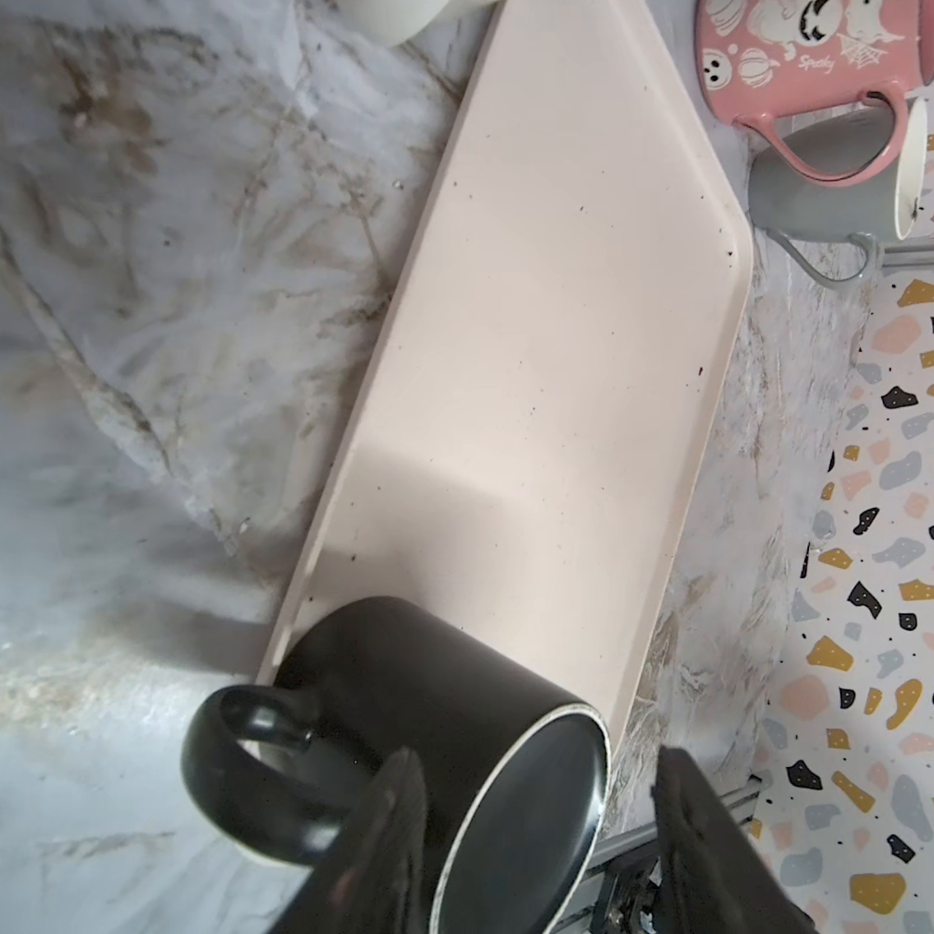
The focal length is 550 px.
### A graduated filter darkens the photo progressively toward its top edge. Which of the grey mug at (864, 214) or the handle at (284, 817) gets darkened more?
the grey mug

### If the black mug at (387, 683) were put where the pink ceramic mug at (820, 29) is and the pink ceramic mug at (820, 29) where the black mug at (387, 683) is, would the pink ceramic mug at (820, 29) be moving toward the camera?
yes

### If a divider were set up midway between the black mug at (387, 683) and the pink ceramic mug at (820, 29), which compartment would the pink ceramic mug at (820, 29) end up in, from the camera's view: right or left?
right

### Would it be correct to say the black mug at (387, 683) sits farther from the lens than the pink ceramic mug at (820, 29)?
no

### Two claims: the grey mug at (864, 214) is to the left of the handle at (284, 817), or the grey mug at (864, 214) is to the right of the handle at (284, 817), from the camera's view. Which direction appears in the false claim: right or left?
left

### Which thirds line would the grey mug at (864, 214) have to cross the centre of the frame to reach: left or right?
left

